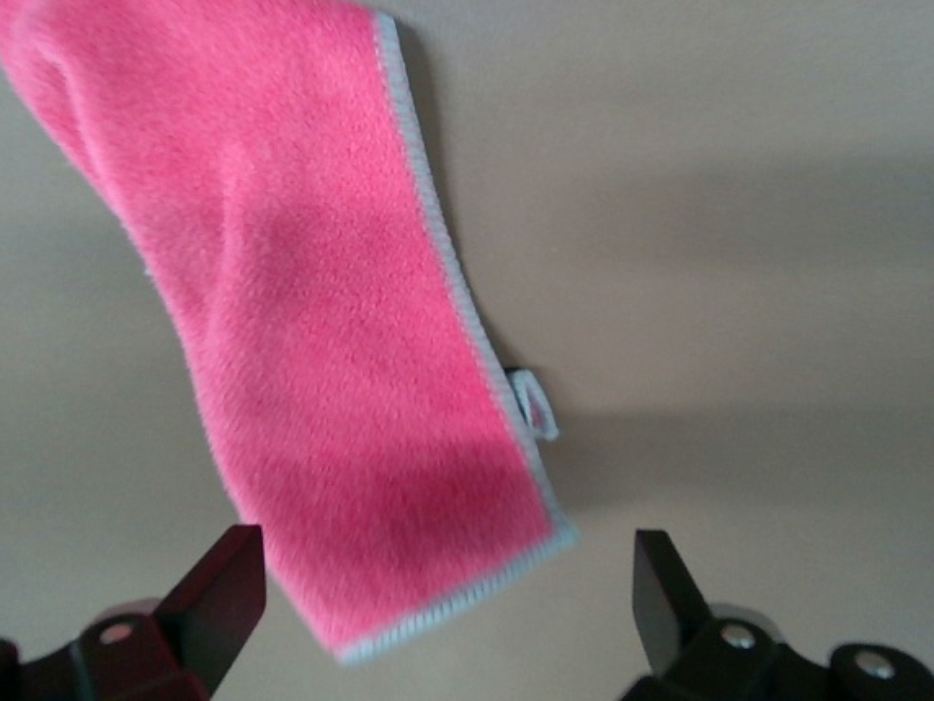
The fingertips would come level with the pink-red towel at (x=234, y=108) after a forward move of 30 millimetres.
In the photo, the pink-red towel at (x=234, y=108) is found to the left of the gripper.
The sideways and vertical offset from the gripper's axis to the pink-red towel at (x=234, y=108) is 64 millimetres left and 115 millimetres up.
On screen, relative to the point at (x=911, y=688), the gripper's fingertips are higher.
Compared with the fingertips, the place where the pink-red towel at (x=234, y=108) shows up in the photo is higher.
